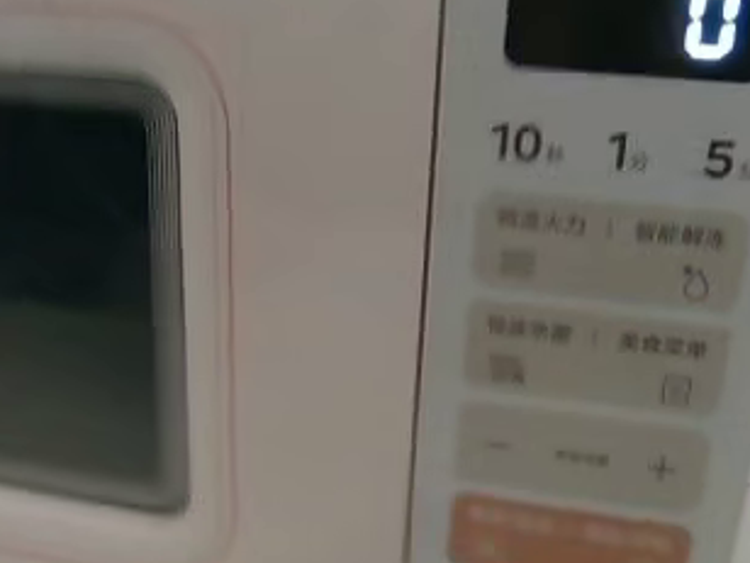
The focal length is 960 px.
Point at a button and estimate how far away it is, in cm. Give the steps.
Location: (553, 456)
Edge pixels: (457, 444), (704, 472)
Span in the image = √((704 − 457)² + (472 − 444)²) = 249 px
Real span ≈ 5.9 cm
Distance = focal length × real span / span in the image = 960 × 5.9 / 249 = 22.7 cm
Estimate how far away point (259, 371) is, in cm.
25.5
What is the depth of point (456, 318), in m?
0.232
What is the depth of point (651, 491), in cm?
23.4
